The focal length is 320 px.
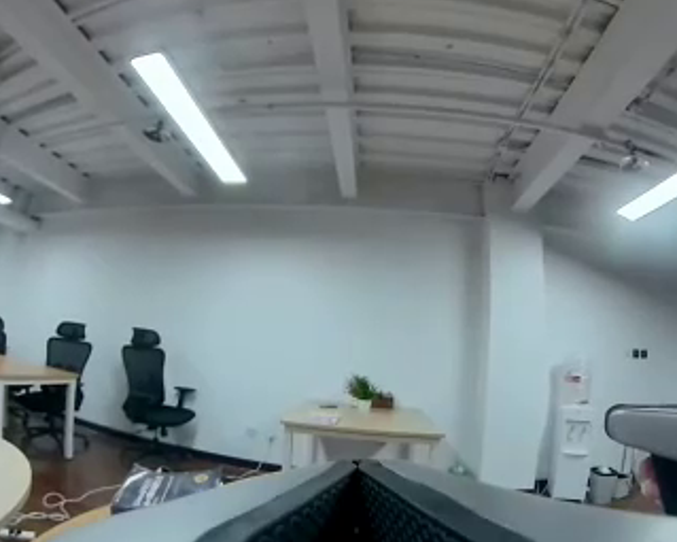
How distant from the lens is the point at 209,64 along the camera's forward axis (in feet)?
6.488

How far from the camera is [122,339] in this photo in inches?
118.56

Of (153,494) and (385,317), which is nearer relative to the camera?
(153,494)

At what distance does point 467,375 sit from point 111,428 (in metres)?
3.679

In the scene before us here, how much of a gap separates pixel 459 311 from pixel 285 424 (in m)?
1.845

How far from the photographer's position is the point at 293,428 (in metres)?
1.761

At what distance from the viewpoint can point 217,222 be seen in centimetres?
323.1

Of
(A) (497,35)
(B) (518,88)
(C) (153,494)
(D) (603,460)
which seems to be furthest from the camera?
(D) (603,460)

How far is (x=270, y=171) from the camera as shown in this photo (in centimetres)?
324.0

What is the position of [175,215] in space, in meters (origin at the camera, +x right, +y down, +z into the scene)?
(-1.771, -0.622, 3.300)

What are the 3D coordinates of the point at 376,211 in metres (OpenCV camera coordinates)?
(0.362, -0.573, 3.044)

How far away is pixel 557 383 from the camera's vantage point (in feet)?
8.176

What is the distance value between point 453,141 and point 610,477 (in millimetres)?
3195

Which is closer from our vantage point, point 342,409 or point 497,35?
point 497,35

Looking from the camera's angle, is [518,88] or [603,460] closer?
[518,88]

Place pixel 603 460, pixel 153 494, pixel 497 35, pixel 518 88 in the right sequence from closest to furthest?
pixel 153 494 < pixel 497 35 < pixel 518 88 < pixel 603 460

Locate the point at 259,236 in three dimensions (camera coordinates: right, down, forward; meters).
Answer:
(-0.776, -0.342, 3.145)

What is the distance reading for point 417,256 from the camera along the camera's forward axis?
116.49 inches

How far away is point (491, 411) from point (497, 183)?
2.111 metres

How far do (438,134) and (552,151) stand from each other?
903mm

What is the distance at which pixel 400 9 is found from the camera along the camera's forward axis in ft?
4.943

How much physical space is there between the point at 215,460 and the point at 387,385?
1.773 m

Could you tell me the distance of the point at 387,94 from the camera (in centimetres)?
216.4
